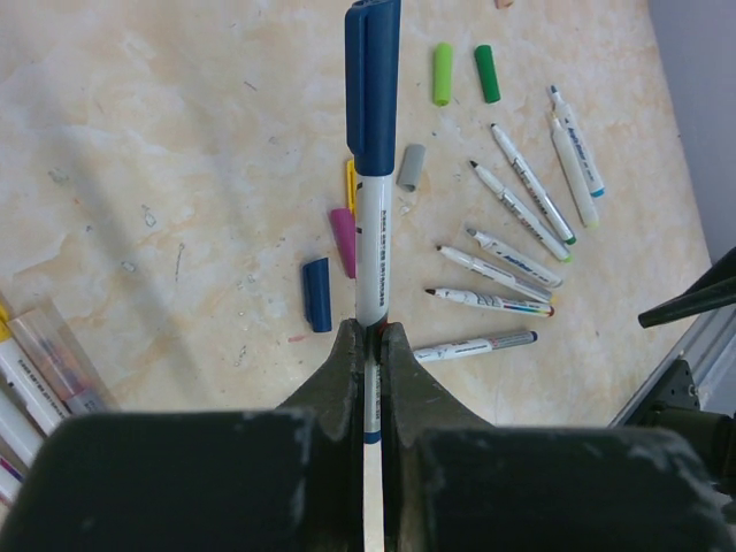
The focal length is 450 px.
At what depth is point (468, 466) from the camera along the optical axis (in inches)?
1.26

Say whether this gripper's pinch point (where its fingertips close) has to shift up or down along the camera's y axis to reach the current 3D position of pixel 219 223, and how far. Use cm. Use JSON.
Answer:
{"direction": "up", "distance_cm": 4.6}

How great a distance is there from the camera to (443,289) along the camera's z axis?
1.001 feet

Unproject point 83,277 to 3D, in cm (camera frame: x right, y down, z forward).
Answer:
(-12.8, 0.0, 19.6)

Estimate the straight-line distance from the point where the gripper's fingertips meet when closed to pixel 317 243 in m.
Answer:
0.12

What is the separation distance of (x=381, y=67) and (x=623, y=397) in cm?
44.8

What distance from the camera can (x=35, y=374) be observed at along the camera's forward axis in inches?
6.95

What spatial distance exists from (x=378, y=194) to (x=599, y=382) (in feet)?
1.26

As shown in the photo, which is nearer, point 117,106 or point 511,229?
point 117,106

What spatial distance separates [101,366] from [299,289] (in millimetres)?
102

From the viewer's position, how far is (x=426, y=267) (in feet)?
1.00

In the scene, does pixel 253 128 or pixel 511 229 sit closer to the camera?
pixel 253 128

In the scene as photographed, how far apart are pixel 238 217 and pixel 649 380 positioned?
452 millimetres

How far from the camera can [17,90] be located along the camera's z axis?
18.7 cm

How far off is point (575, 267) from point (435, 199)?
0.17m

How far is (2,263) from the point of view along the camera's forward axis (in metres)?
0.18

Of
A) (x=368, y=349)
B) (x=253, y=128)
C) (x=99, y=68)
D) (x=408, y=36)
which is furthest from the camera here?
(x=408, y=36)

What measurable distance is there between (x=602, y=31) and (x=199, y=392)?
1.659 feet

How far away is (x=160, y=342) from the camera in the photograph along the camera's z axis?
8.33 inches

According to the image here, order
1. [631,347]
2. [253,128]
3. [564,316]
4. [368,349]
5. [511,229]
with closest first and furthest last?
[368,349]
[253,128]
[511,229]
[564,316]
[631,347]

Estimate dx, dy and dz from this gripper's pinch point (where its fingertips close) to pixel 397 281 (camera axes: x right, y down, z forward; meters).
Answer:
(0.014, -0.016, 0.143)

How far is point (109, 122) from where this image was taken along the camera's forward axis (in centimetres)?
20.5

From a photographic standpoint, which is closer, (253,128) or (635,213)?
(253,128)

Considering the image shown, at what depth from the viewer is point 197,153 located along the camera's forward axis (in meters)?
0.23

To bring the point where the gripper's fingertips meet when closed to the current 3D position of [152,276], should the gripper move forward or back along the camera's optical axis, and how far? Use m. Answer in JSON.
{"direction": "forward", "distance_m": 0.062}

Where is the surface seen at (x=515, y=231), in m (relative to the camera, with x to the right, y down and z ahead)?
(0.114, -0.036, 0.362)

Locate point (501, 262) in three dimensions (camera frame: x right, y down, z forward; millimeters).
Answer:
(99, -11, 346)
